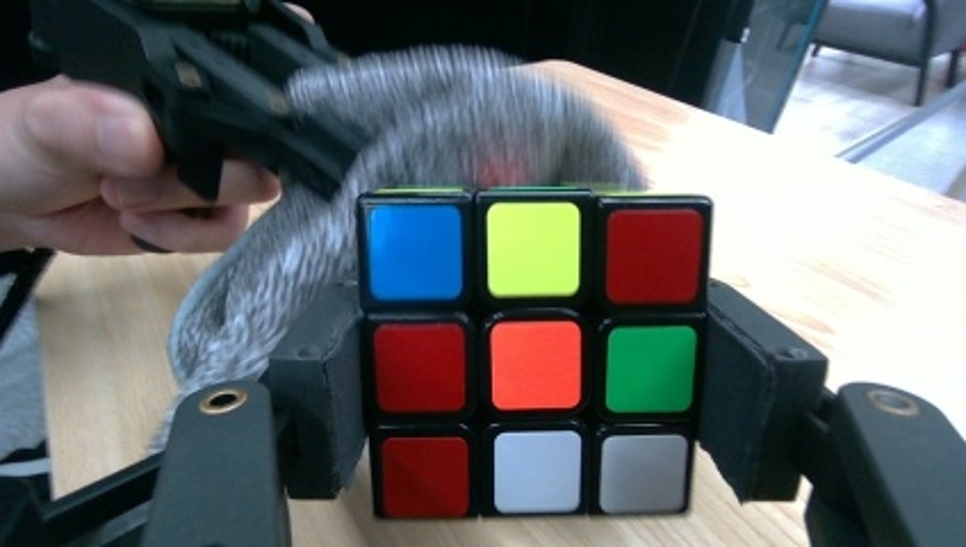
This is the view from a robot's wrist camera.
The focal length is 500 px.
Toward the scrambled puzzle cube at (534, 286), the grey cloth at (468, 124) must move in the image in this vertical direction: down.
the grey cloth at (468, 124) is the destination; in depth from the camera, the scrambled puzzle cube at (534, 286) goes farther
